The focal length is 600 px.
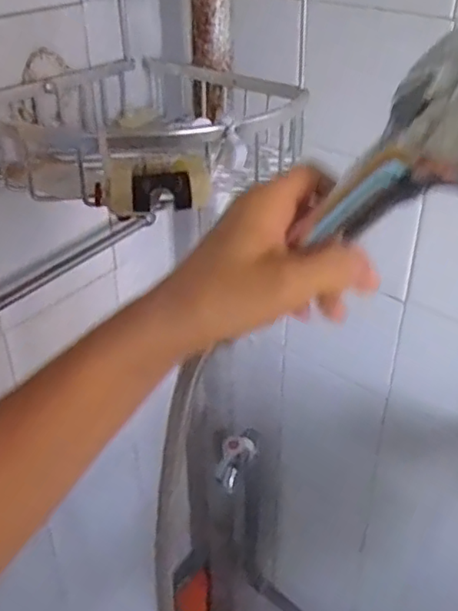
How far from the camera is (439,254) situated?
23.67 inches

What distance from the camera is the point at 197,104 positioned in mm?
585

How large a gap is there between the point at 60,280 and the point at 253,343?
30.8cm

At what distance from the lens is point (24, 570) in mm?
850

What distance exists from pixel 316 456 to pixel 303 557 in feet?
0.640

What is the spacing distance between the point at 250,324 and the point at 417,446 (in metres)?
0.556

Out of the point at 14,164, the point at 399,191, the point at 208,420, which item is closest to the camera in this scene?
the point at 399,191

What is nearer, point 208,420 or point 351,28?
point 351,28

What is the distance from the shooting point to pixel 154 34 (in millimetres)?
597

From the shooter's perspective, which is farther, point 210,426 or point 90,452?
point 210,426

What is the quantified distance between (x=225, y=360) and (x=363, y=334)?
192 mm

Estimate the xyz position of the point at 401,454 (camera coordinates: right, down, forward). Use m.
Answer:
(0.218, 0.183, 0.787)

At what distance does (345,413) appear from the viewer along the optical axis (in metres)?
0.813

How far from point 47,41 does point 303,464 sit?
2.166ft

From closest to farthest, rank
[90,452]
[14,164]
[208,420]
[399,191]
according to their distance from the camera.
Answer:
[399,191] → [90,452] → [14,164] → [208,420]

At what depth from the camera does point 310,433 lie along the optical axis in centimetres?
87.0

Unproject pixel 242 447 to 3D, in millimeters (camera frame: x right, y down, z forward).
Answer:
(19, 180, 820)

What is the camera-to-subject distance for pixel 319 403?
83.3 centimetres

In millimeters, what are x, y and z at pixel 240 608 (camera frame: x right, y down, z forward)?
(23, 529, 1162)

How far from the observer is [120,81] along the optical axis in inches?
23.15

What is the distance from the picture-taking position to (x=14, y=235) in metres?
0.573
